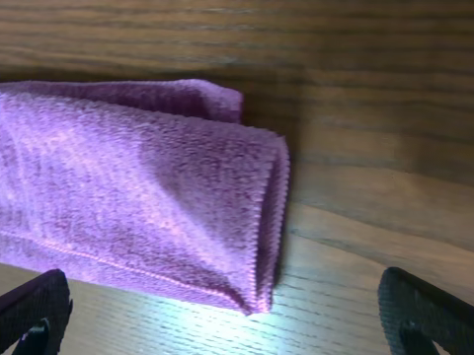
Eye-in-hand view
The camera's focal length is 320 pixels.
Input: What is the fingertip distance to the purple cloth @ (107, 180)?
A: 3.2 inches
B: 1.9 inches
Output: A
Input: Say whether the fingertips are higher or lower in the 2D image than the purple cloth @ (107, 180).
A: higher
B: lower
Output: B
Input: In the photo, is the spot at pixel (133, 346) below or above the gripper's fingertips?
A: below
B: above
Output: A
